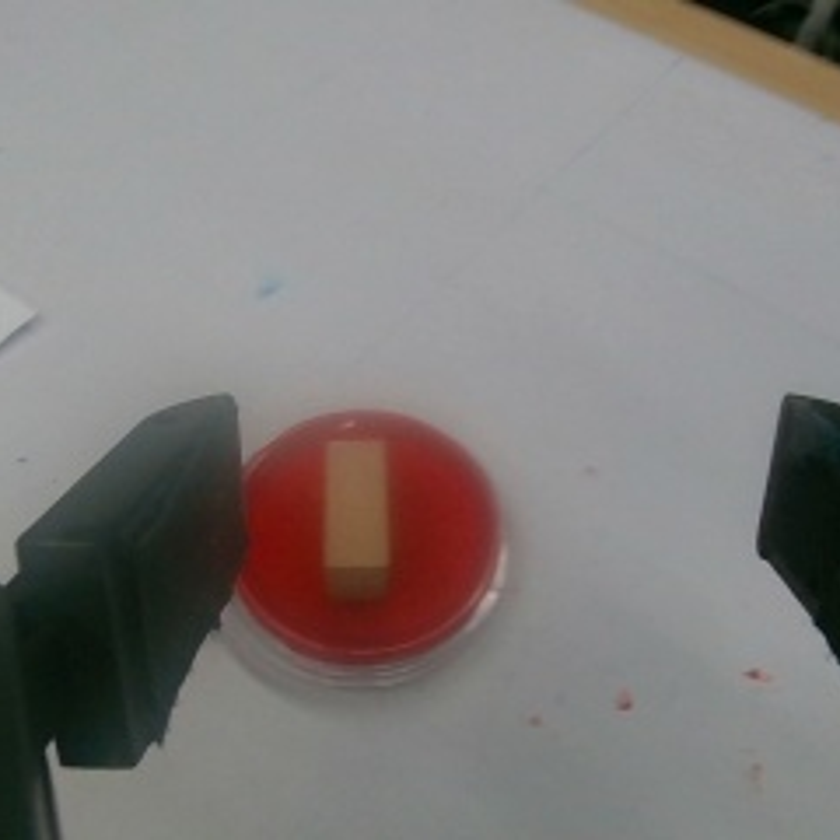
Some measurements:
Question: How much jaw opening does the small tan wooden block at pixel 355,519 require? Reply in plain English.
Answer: It's about 1.5 cm across.

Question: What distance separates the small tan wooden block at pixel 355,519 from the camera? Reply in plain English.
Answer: 18.1 cm or so.

